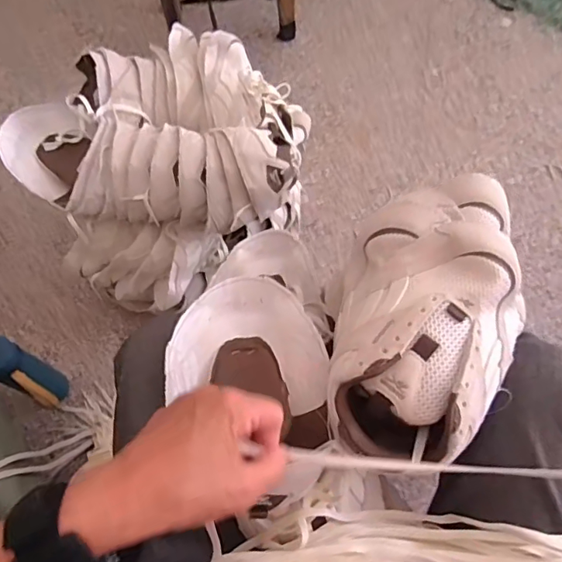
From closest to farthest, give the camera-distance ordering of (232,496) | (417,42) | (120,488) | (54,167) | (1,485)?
1. (120,488)
2. (232,496)
3. (1,485)
4. (54,167)
5. (417,42)

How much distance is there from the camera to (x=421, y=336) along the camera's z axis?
0.38m

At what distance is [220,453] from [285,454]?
0.222 feet

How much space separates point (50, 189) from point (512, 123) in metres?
1.01

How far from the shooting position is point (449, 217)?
42.9cm

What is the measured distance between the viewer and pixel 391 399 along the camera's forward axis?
37.0 cm

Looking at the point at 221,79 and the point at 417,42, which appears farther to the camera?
the point at 417,42

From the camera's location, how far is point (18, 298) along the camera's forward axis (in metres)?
0.98

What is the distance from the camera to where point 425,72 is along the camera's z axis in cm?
122.5

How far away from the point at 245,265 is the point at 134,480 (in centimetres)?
42.5

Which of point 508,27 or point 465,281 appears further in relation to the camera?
point 508,27

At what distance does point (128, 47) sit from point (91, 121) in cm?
67.4

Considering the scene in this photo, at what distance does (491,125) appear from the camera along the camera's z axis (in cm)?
117.0

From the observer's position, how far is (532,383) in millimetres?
429

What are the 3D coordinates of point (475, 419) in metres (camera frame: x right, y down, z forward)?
(0.151, 0.109, 0.374)

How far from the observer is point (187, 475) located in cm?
25.7

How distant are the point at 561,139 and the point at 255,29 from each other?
80.0 cm

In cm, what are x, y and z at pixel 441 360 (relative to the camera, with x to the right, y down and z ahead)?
(12.4, 6.2, 37.5)

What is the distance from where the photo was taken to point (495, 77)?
122.0cm

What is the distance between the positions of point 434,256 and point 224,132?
399 millimetres

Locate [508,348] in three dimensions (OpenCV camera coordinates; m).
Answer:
(0.192, 0.058, 0.412)

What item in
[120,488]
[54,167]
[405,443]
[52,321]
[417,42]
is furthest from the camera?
[417,42]

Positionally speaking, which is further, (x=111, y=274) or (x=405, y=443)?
(x=111, y=274)
